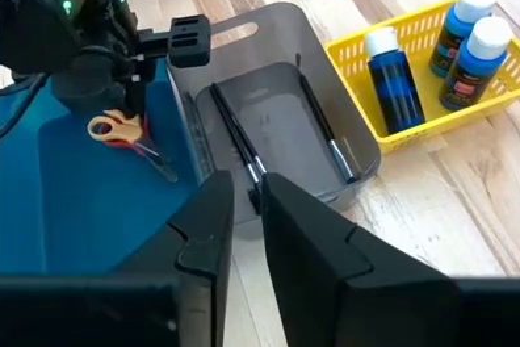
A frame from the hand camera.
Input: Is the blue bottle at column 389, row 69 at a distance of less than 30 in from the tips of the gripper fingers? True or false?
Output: True.
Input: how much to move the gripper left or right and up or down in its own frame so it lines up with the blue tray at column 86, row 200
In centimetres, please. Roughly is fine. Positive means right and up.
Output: [-14, -18]
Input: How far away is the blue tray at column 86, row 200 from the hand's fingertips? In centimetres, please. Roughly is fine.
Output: 36
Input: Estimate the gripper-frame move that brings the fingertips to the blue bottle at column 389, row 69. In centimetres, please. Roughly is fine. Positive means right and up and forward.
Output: [15, -4, 27]
